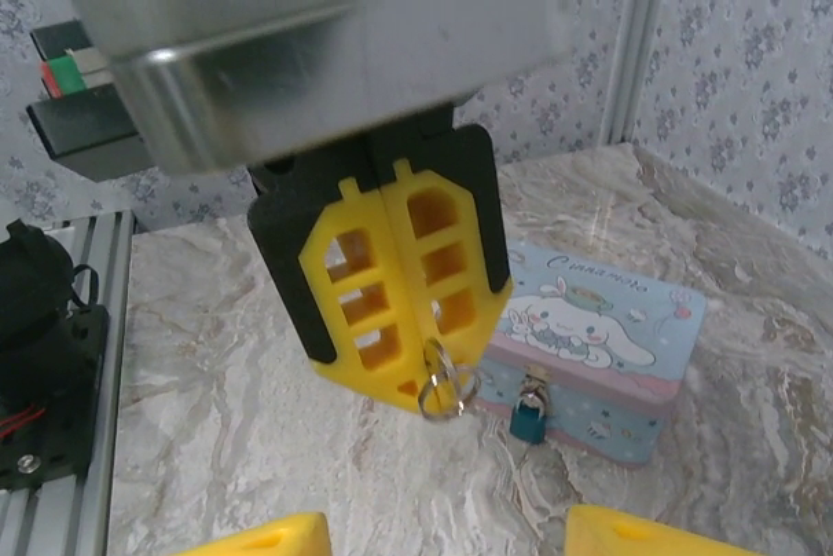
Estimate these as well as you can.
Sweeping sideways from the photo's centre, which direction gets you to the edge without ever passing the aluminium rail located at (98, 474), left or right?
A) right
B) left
A) right

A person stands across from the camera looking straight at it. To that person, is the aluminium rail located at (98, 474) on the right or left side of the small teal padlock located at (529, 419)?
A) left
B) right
B) right

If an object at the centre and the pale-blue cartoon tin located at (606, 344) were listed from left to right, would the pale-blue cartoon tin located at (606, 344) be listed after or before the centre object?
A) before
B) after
B) after

